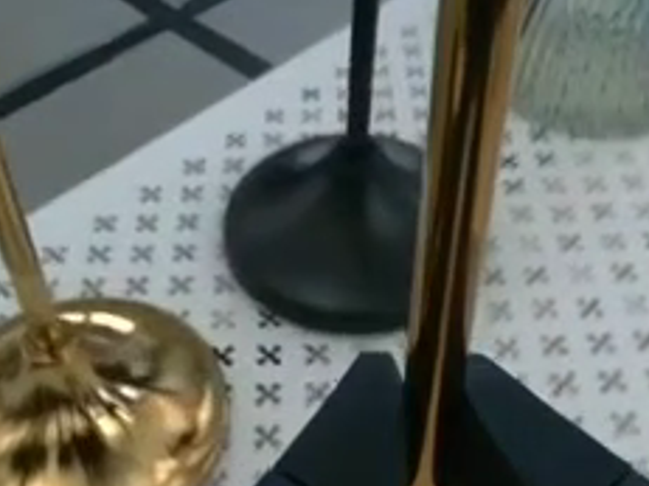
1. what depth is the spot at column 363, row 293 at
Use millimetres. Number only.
233
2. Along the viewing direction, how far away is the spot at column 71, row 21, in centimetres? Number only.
216.9
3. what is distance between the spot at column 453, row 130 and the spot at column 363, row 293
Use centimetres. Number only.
15.7
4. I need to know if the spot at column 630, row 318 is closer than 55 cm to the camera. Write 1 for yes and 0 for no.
1
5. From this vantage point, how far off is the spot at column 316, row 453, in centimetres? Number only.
7.8
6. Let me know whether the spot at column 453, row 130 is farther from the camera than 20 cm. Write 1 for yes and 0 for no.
0
